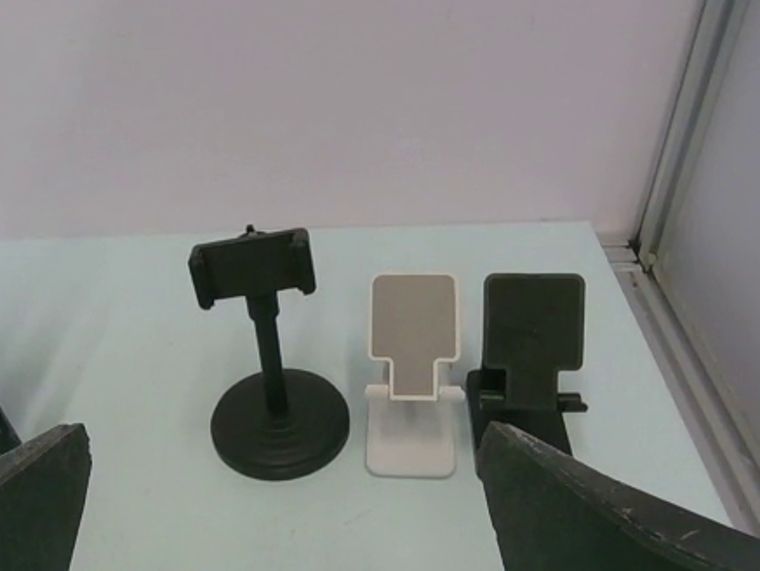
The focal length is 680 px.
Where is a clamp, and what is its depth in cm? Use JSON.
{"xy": [277, 396], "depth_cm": 53.1}
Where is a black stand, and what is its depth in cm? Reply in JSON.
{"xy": [531, 350], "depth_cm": 47.3}
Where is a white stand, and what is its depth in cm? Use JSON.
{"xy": [416, 378], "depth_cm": 47.8}
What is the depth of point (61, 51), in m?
0.671
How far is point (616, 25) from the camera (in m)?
0.619
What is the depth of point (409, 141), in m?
0.707
